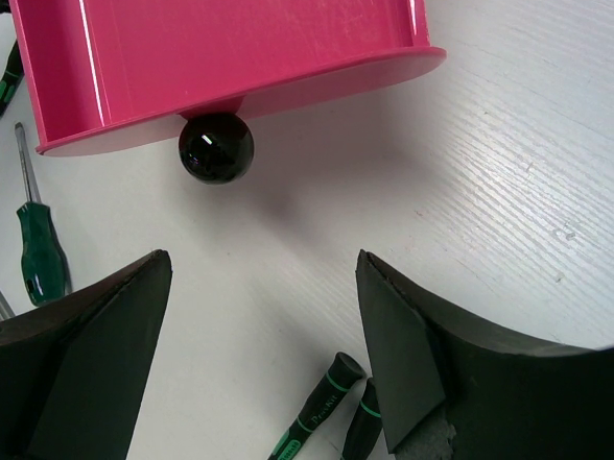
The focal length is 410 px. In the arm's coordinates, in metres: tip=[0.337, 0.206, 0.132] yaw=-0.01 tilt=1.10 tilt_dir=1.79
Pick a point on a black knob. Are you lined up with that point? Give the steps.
Black knob: pixel (215, 144)
Where the gripper would land if it went straight down: (348, 271)
Gap right in the image ≈ -0.015 m
Gap up in the image ≈ 0.044 m
Image right, in the arm's axes = (cos(yaw), sin(yaw)) = (cos(-0.01), sin(-0.01)) = (1.000, -0.010)
Image up, in the arm's axes = (-sin(yaw), cos(yaw)) = (0.010, 1.000)
Move = gap right × image right + gap up × image up = -0.015 × (1.000, -0.010) + 0.044 × (0.010, 1.000) = (-0.015, 0.044) m
Target = tip + move = (0.337, 0.206) + (-0.015, 0.044) = (0.322, 0.250) m
Length of the move = √((-0.015)² + 0.044²) = 0.046 m
Lined up (within 0.02 m)? 0.046 ≥ 0.02, so no
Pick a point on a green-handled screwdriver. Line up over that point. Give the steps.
Green-handled screwdriver: pixel (44, 266)
Where the gripper would land if it went straight down: (348, 271)
Gap right in the image ≈ -0.256 m
Gap up in the image ≈ 0.005 m
Image right, in the arm's axes = (cos(yaw), sin(yaw)) = (cos(-0.01), sin(-0.01)) = (1.000, -0.010)
Image up, in the arm's axes = (-sin(yaw), cos(yaw)) = (0.010, 1.000)
Move = gap right × image right + gap up × image up = -0.256 × (1.000, -0.010) + 0.005 × (0.010, 1.000) = (-0.256, 0.008) m
Target = tip + move = (0.337, 0.206) + (-0.256, 0.008) = (0.081, 0.214) m
Length of the move = √((-0.256)² + 0.008²) = 0.256 m
Lined up before moving (within 0.02 m)? 0.256 ≥ 0.02, so no
